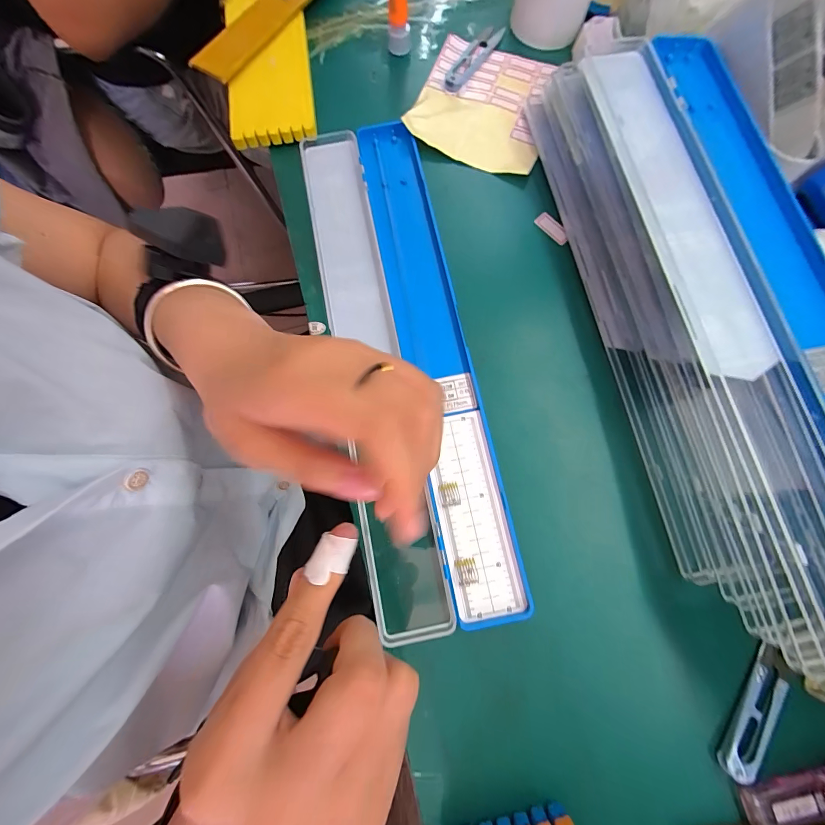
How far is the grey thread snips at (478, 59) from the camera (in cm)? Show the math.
Endpoints: (504, 27), (448, 91)
Physical size ≈ 9.9 cm
Apparent size = √((504 - 448)² + (91 - 27)²) = 85 px
Focal length ≈ 350 px
Depth = focal length × physical size / apparent size = 350 × 9.9 / 85 = 40.8 cm
